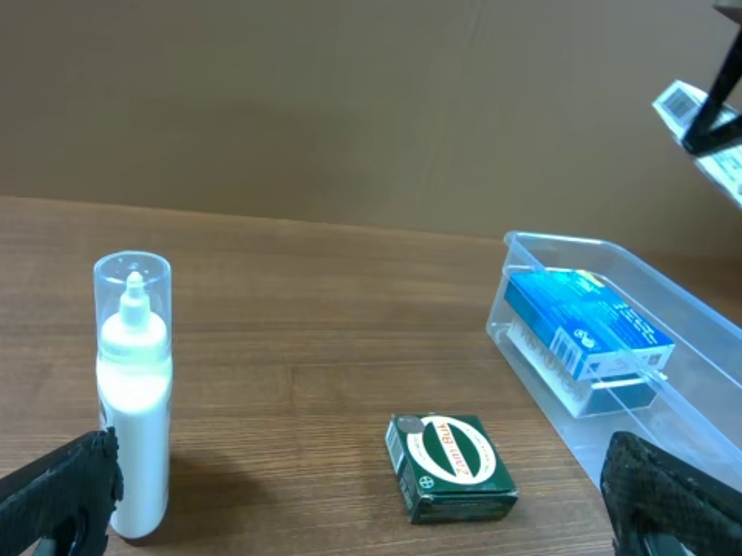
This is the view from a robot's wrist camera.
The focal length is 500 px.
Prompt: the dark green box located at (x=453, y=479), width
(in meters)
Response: Approx. 0.065 meters

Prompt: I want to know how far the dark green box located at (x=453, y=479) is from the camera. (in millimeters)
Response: Approx. 286 millimeters

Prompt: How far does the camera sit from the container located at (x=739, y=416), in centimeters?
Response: Approx. 36.7 centimeters

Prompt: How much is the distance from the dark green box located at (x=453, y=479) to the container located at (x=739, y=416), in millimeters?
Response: Approx. 241 millimeters

